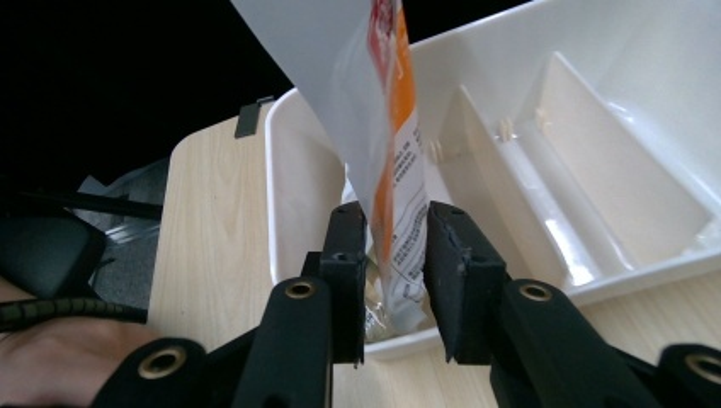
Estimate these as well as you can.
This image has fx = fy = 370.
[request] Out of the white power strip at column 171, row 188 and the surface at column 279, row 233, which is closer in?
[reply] White power strip not visible
[request] What's the distance between the white bin at column 289, row 170 and the surface at column 17, row 223?
[reply] 27 cm
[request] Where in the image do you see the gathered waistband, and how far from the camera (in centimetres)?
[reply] Can't see any gathered waistband
